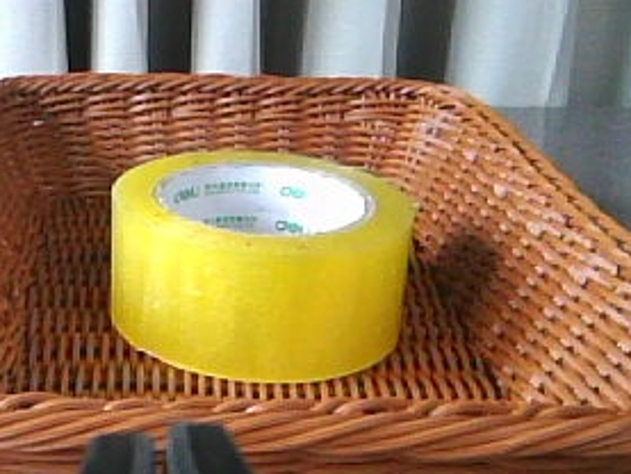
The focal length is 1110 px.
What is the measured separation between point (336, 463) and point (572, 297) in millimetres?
148

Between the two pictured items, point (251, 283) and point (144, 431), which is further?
point (251, 283)

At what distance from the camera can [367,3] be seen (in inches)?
30.12

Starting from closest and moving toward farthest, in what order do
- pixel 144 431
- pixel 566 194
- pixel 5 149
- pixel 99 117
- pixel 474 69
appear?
pixel 144 431, pixel 566 194, pixel 5 149, pixel 99 117, pixel 474 69

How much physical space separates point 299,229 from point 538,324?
98 millimetres

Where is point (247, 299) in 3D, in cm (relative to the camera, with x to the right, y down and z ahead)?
(-2.2, 2.1, 36.5)

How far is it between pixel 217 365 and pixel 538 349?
4.22 inches

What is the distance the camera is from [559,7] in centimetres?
78.4

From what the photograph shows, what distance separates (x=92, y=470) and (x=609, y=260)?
11.66 inches

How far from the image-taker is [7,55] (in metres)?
0.747

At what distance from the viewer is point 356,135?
22.12 inches

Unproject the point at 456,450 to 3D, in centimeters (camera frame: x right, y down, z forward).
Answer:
(3.1, 4.7, 25.6)

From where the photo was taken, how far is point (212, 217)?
42.9cm

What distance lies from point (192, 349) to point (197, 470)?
0.285m

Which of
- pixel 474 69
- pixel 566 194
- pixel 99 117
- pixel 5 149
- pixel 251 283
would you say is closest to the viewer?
pixel 251 283

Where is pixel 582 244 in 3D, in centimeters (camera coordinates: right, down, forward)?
(8.9, 0.3, 39.0)

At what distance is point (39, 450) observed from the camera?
0.801 ft

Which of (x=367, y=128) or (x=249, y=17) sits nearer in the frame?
(x=367, y=128)

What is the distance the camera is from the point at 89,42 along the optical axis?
2.516 ft

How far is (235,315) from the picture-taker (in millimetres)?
368

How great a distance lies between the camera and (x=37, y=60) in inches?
29.53

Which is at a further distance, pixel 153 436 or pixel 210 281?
pixel 210 281

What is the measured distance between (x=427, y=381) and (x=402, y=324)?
0.042m
